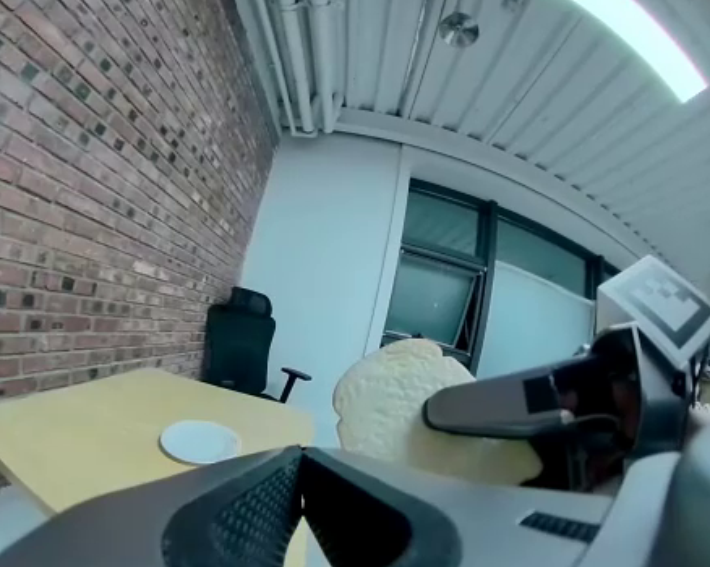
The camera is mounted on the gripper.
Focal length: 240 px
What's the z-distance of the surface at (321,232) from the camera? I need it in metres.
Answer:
roughly 1.95 m
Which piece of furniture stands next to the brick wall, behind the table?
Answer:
A black office chair stands next to the brick wall, behind the table.
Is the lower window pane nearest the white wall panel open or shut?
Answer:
Tilted open
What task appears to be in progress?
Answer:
Handling a slice of bread with grippers
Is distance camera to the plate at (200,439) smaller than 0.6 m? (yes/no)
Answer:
yes
